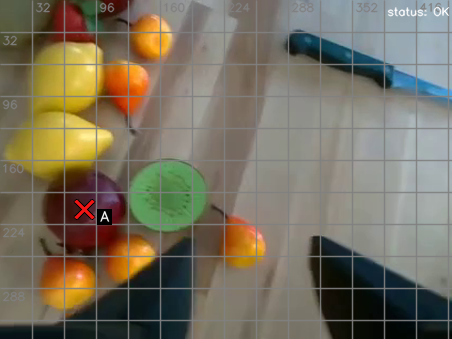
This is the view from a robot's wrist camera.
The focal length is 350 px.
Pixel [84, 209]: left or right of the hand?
Left.

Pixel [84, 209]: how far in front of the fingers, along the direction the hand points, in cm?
8.7 centimetres.

